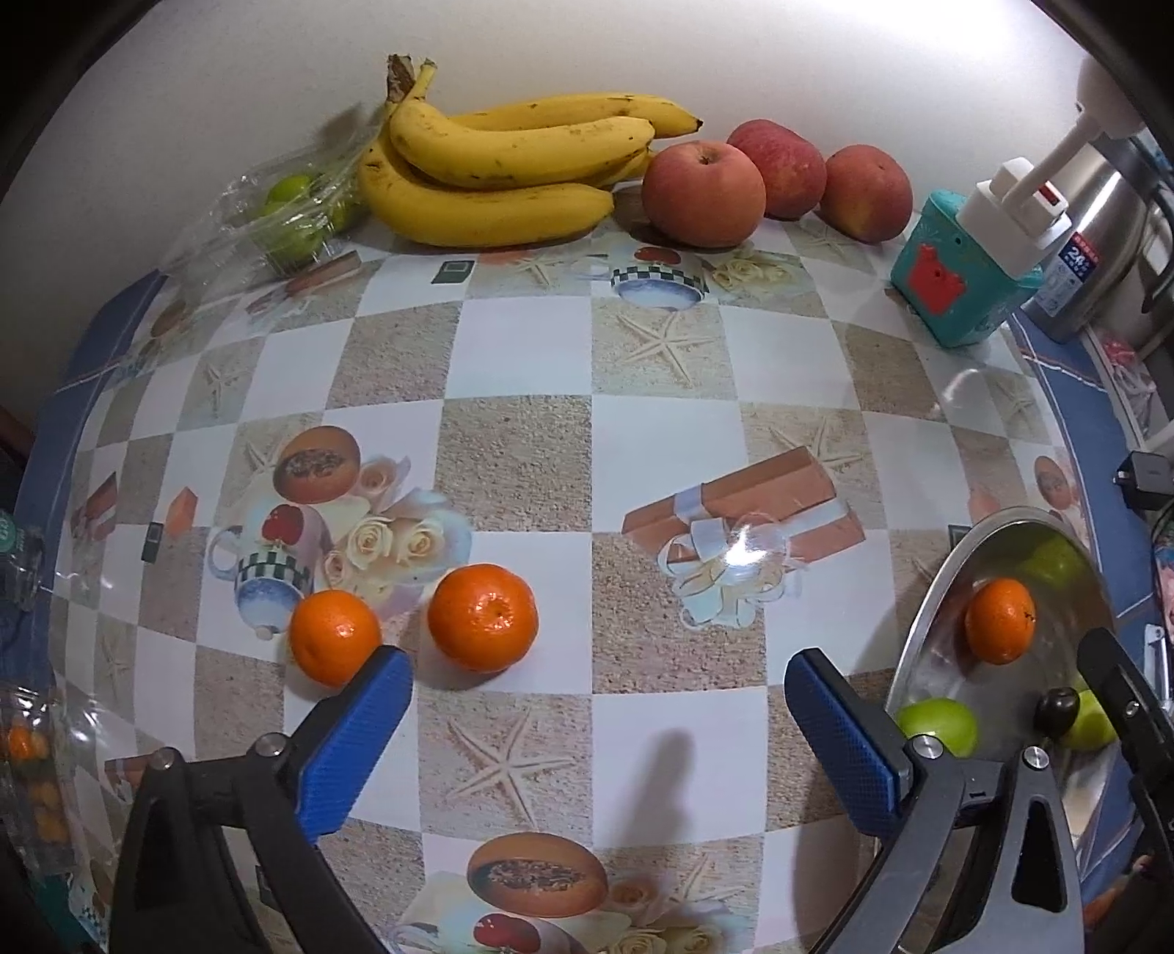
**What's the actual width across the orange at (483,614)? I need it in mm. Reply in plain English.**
Close to 36mm.

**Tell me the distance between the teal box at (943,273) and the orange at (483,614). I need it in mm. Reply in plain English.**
Close to 310mm.

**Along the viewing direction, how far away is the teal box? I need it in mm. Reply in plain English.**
Somewhere near 183mm.

